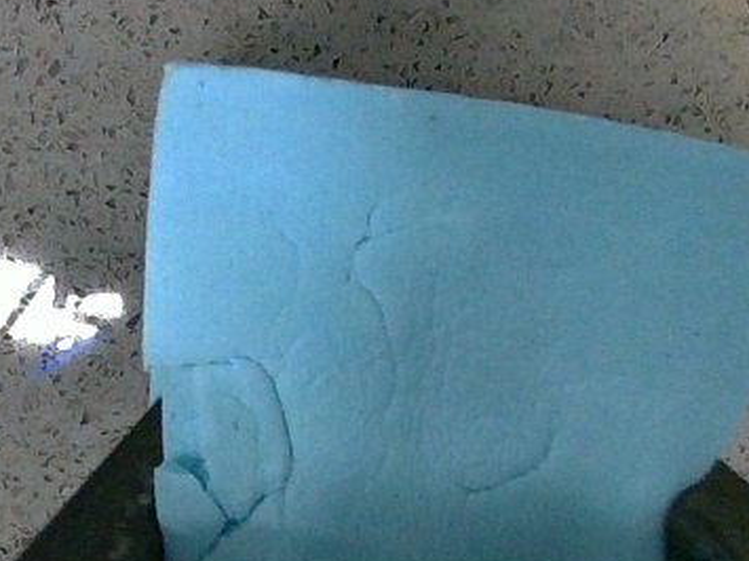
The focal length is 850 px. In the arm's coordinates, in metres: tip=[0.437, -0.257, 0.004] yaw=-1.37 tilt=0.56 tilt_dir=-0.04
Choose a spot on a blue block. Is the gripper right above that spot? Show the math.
Blue block: pixel (456, 332)
Where the gripper would land: (397, 401)
Offset right in the image ≈ -0.003 m
Offset up in the image ≈ 0.010 m
Image right, in the arm's axes = (cos(yaw), sin(yaw)) = (cos(-1.37), sin(-1.37)) = (0.199, -0.980)
Image up, in the arm's axes = (-sin(yaw), cos(yaw)) = (0.980, 0.199)
Move = offset right × image right + offset up × image up = -0.003 × (0.199, -0.980) + 0.010 × (0.980, 0.199) = (0.009, 0.005) m
New position = tip + move = (0.437, -0.257) + (0.009, 0.005) = (0.446, -0.252) m
Length of the move = √(0.009² + 0.005²) = 0.010 m
Lined up (within 0.02 m)? 0.010 < 0.02, so yes
